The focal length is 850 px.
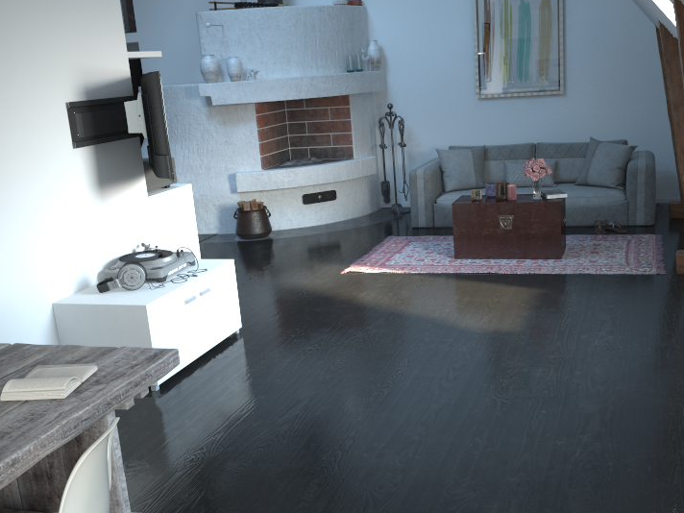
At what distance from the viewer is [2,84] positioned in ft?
15.0

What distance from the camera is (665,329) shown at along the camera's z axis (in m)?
5.11

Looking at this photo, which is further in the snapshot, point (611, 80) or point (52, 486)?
point (611, 80)

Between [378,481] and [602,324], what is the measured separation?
2.38 meters

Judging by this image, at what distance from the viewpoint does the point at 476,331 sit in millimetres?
5375

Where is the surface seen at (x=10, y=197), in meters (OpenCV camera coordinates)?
(-1.74, -0.31, 4.60)

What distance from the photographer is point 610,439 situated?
3729mm

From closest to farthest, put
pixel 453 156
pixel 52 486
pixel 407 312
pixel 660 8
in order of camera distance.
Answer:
pixel 52 486 → pixel 660 8 → pixel 407 312 → pixel 453 156

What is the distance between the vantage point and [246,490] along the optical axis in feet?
11.7

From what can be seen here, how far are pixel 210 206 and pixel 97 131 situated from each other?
411 cm

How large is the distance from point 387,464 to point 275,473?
1.62 ft

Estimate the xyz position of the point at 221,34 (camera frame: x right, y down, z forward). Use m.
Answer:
(-1.24, -2.29, 9.02)

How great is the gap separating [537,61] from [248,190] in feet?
11.3

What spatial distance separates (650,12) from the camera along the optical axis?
6.46 m

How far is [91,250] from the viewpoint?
5249 mm

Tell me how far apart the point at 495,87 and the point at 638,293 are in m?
4.19

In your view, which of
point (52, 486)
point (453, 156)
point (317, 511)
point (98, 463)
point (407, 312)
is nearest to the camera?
point (98, 463)

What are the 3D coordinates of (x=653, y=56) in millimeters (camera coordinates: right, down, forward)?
(3285, -2111, 8916)

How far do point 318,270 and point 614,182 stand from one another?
317 cm

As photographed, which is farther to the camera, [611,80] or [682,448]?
[611,80]

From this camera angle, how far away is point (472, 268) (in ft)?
22.9

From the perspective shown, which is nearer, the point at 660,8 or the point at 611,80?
the point at 660,8

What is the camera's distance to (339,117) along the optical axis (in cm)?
963
